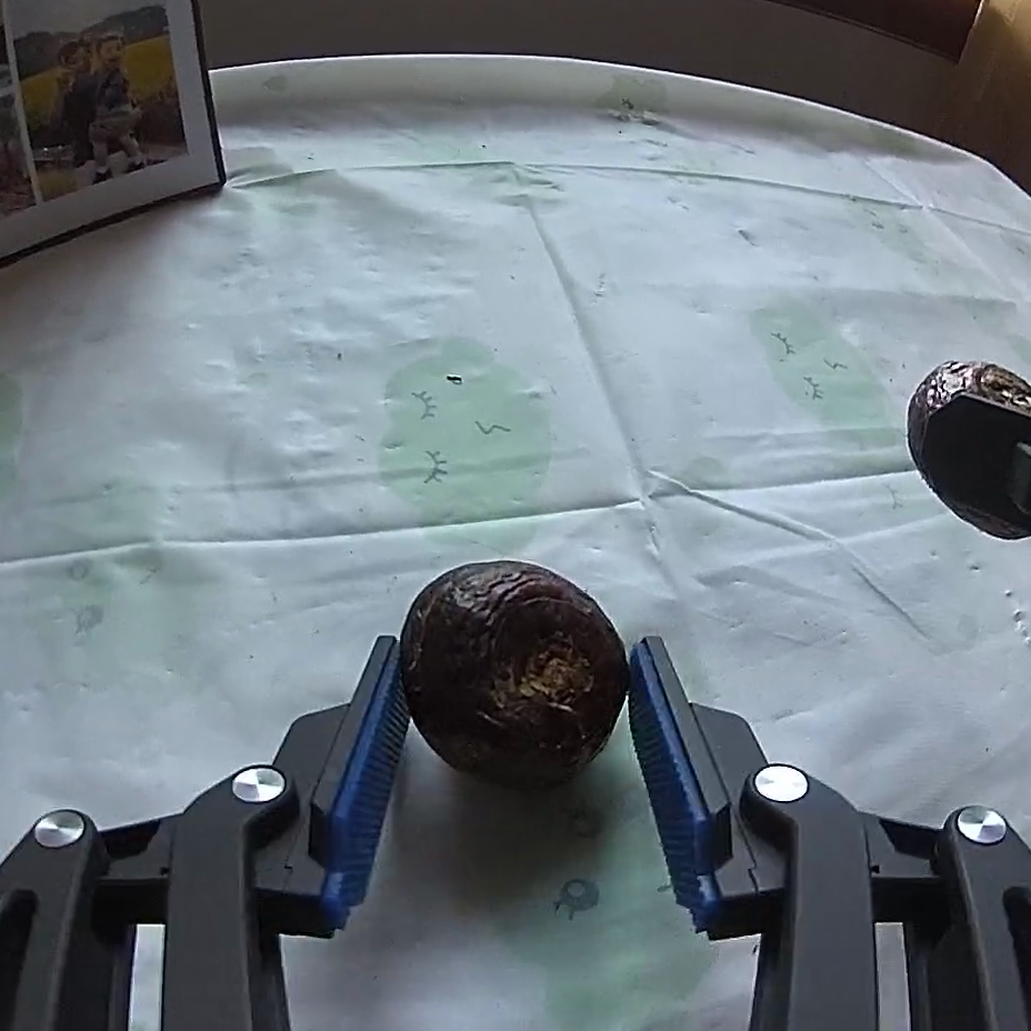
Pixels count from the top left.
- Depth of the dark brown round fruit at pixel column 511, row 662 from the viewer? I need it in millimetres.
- about 107 millimetres
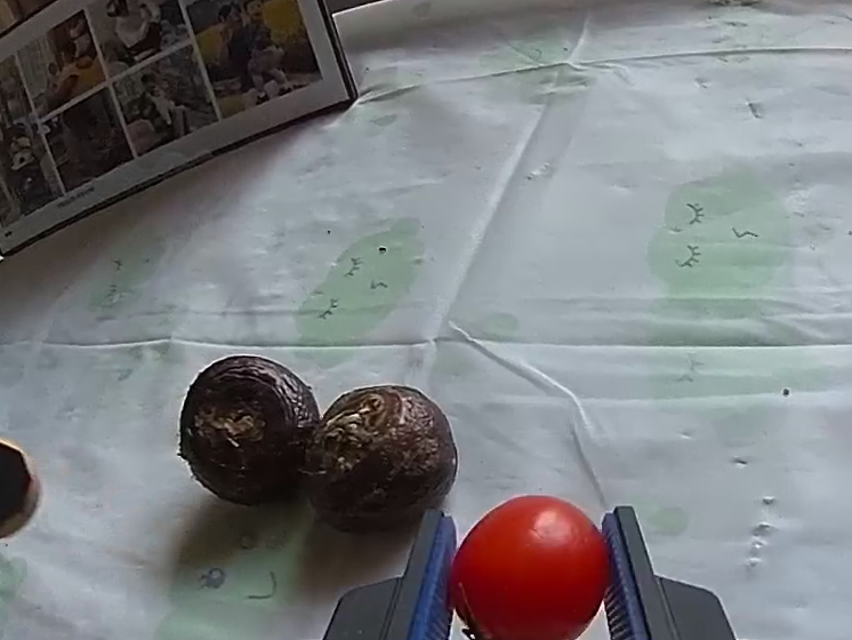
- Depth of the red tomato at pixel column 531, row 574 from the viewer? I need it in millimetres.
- about 104 millimetres
